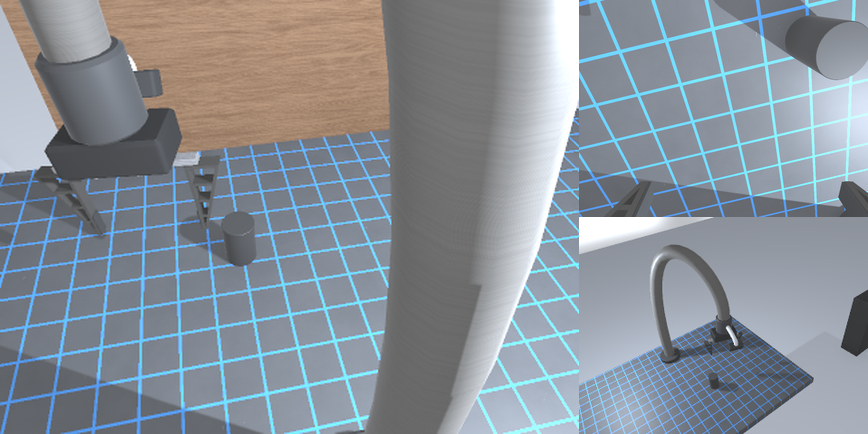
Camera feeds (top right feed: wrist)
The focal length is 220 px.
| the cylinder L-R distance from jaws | right by 5.3cm |
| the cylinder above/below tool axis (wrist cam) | up by 6.3cm |
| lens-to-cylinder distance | 13.6cm |
